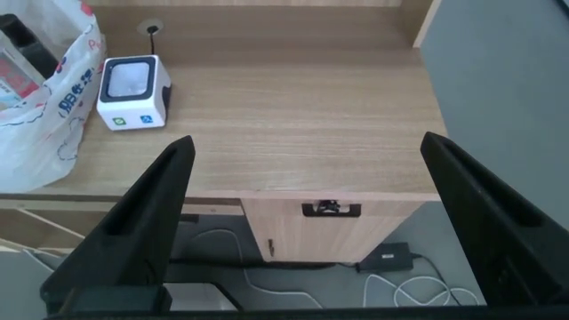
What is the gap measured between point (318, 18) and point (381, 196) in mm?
423

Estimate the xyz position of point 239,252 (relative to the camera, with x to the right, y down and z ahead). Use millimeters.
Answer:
(-161, 338, 1051)

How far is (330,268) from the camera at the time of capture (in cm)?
106.9

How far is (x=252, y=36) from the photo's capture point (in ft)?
2.025

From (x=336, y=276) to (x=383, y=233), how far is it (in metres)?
0.455

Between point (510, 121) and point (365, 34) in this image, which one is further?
point (510, 121)

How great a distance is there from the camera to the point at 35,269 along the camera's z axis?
3.335 ft

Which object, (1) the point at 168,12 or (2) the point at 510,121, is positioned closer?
(1) the point at 168,12

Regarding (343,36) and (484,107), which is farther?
(484,107)

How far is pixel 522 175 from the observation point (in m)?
1.257

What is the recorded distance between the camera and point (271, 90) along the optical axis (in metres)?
0.545

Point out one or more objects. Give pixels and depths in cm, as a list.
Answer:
- locked drawer (331, 209): 50.1 cm
- scanner (132, 91): 47.2 cm
- bag (44, 124): 42.4 cm

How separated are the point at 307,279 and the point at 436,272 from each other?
1.564ft

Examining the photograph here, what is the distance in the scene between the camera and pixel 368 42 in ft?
2.008

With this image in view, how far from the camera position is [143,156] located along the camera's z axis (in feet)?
1.557

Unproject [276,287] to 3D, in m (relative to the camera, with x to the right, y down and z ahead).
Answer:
(-0.029, 0.456, 1.033)

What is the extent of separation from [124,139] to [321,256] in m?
0.645

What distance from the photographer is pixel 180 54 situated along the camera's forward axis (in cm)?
59.1
